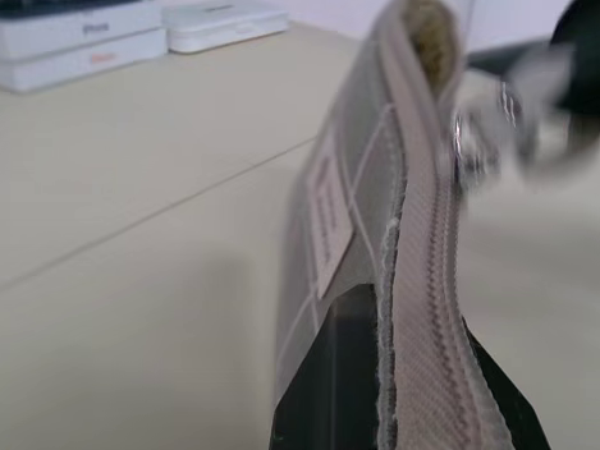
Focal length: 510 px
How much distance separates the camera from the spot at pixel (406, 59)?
Approx. 10.9 centimetres
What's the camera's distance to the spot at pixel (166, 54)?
Approx. 55.3 centimetres
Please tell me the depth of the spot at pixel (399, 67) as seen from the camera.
Approx. 10.9 centimetres
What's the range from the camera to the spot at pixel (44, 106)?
Approx. 42.3 centimetres
